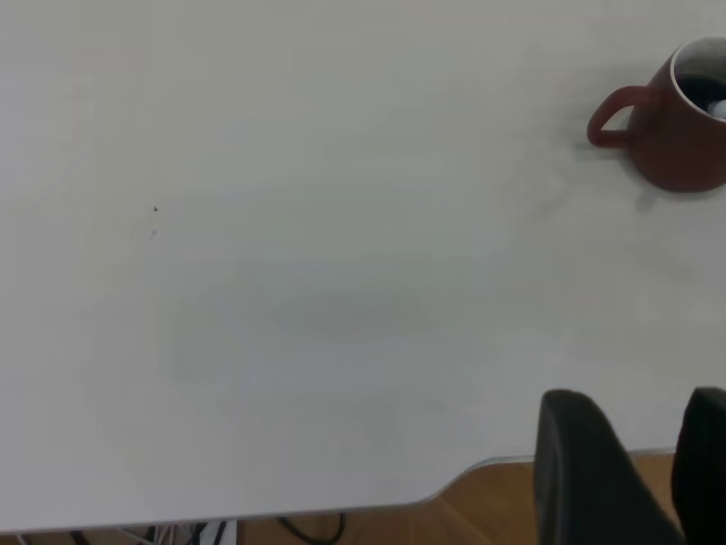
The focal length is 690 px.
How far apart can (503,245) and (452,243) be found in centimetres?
3.9

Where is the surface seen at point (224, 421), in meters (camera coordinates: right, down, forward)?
(-0.100, 0.096, 0.475)

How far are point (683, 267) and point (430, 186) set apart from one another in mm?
199

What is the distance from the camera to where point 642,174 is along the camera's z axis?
1.824 ft

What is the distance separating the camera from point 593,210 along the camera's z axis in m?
0.54

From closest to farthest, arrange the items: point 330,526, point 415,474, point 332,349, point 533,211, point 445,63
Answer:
1. point 415,474
2. point 332,349
3. point 533,211
4. point 445,63
5. point 330,526

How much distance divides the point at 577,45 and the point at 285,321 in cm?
35.7

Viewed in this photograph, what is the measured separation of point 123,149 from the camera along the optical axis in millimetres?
572

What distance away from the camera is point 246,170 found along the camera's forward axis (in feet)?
1.85

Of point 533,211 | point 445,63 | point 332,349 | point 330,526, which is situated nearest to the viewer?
point 332,349

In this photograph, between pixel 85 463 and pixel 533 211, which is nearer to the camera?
pixel 85 463

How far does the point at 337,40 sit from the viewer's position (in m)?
0.62

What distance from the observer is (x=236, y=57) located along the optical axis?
2.011 ft

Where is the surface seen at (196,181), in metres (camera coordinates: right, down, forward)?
(-0.139, -0.080, 0.559)

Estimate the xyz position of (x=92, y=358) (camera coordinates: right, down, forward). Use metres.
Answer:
(-0.197, 0.055, 0.496)

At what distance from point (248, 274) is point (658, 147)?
12.62 inches

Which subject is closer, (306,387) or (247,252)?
(306,387)

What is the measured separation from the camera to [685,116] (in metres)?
0.48

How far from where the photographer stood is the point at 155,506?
0.45 meters

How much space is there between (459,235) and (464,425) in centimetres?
14.7

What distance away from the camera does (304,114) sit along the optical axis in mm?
586

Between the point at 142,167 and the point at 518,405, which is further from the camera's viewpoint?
the point at 142,167

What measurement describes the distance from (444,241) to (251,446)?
0.21 metres
